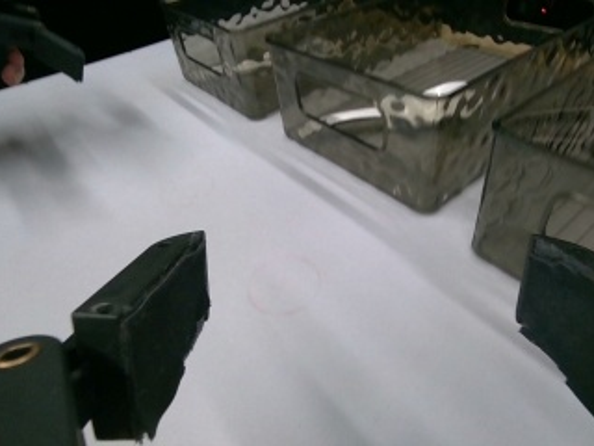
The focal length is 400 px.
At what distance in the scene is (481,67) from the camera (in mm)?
377

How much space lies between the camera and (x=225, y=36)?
1.032 feet

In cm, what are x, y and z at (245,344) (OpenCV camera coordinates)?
(-2.4, 5.8, 19.3)

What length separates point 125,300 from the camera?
67mm

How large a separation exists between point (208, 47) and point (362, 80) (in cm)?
19.8

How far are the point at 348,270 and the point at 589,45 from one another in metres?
0.228

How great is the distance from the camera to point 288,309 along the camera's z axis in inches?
8.01

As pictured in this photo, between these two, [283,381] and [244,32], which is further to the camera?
[244,32]

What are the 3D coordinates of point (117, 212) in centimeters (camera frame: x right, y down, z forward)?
(-12.2, -0.7, 28.5)

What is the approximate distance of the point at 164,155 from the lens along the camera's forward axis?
33.3 cm

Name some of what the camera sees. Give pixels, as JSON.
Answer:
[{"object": "faint pink ring", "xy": [283, 283]}]

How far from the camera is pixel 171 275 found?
0.078 metres

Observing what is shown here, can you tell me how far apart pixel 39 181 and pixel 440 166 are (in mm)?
303

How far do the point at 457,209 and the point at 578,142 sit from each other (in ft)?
0.300

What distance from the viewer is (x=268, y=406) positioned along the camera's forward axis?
0.169 m

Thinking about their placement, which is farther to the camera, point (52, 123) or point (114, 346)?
point (52, 123)

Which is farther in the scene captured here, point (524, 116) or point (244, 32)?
point (244, 32)

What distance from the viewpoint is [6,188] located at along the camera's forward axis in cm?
32.9
